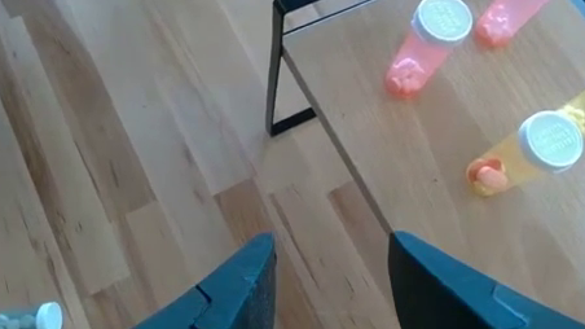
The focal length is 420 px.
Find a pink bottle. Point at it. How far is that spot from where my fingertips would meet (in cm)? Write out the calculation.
Where the fingertips would meet: pixel (340, 248), depth ~ 10.9 cm
Pink bottle: pixel (441, 20), depth ~ 19.8 cm
Forward = object depth - fingertip depth = 19.8 - 10.9 = 8.9 cm
Right of the fingertips ~ 5.7 cm
Down from the fingertips ~ -9.3 cm
Straight-line distance = sqrt(forward**2 + right**2 + down**2) = sqrt(8.9**2 + 5.7**2 + (-9.3)**2) = 14.1 cm
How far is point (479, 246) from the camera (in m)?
0.230
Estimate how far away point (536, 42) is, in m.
0.275
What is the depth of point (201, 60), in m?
0.416
